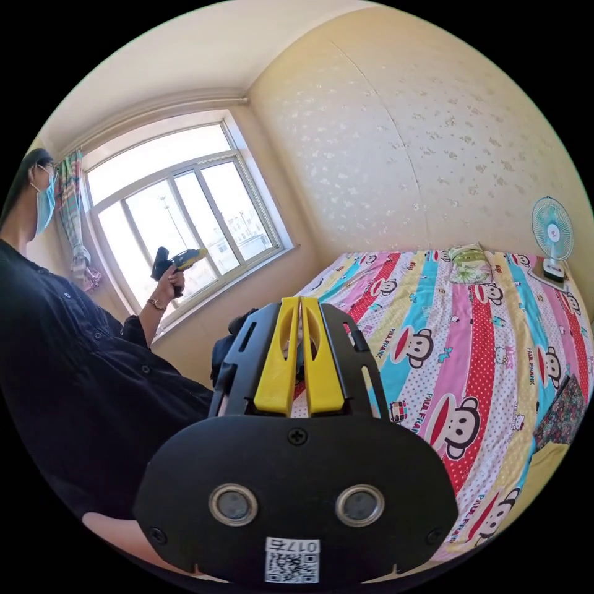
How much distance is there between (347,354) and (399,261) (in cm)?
123.1

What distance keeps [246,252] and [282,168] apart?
947 millimetres

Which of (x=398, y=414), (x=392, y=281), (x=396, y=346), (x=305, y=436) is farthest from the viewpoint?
(x=392, y=281)

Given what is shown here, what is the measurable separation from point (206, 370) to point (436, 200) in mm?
2052

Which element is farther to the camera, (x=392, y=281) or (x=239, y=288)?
(x=239, y=288)

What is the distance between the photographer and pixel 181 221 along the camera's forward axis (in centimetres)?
119.1

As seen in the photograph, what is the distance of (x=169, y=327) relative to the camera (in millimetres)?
1097

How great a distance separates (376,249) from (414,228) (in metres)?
0.375

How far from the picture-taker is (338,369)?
0.234ft

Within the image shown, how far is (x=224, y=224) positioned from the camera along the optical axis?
55.38 inches

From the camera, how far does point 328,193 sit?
132.8cm

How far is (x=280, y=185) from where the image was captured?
1482 mm

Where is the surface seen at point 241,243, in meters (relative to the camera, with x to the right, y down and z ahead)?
(-0.515, -0.562, 1.560)

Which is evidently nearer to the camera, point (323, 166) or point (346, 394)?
point (346, 394)

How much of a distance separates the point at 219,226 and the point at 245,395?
64.66 inches

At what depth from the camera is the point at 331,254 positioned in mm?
1707

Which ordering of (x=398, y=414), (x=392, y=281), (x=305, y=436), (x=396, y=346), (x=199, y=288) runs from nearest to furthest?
(x=305, y=436) < (x=398, y=414) < (x=396, y=346) < (x=392, y=281) < (x=199, y=288)

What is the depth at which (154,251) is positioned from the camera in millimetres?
1092

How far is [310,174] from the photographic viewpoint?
1.302 metres

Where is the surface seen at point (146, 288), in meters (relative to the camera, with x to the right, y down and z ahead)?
(-1.183, -0.109, 1.082)

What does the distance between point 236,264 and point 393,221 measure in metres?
1.374

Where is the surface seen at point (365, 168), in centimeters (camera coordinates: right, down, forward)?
(51.5, -96.5, 97.4)
